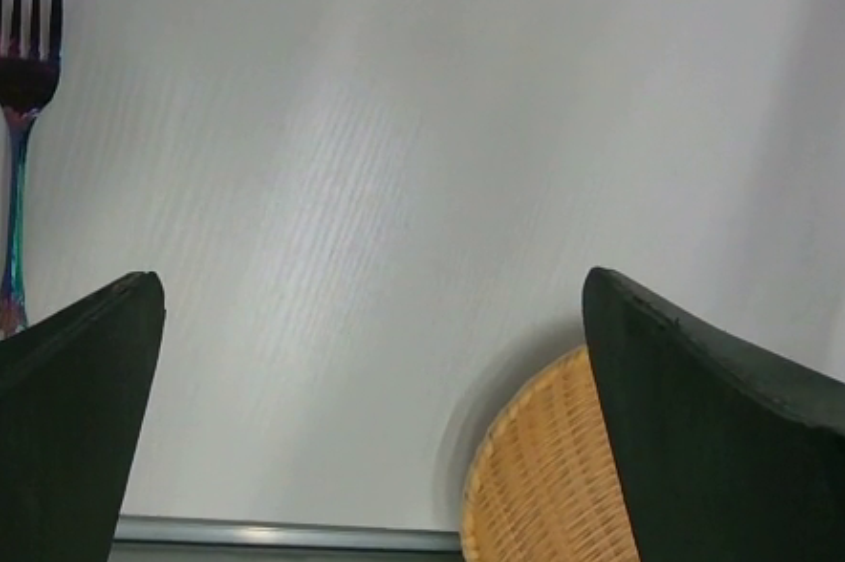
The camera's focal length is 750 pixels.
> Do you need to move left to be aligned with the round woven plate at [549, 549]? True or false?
False
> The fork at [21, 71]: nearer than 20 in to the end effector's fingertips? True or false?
True
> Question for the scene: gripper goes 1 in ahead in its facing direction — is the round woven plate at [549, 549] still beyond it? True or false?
True
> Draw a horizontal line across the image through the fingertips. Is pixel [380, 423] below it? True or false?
True
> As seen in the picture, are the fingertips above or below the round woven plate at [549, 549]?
Above
